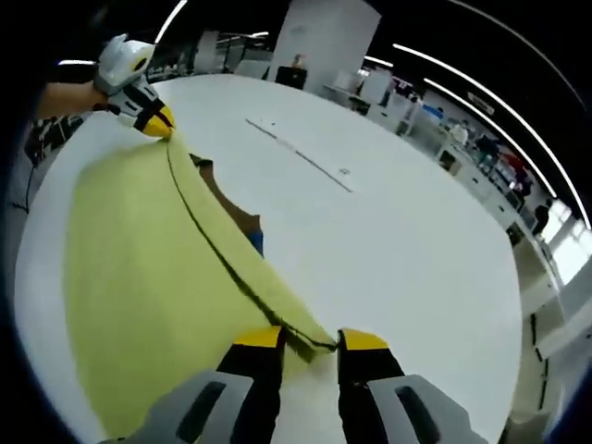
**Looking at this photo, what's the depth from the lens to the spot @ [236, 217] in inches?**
6.8 inches.

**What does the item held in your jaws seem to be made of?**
Fabric.

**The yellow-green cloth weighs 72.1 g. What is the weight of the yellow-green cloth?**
72.1 g

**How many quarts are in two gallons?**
8 quarts

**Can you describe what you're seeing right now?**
Your yellow-tipped gripper and another gripper at the upper left are at the edge of a yellow-green cloth on a large white table, with cluttered work areas in the background.

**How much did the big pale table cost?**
Can't tell from the photo.

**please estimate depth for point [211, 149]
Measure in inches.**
9.9 inches.

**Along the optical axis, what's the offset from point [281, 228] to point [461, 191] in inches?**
11.8 inches.

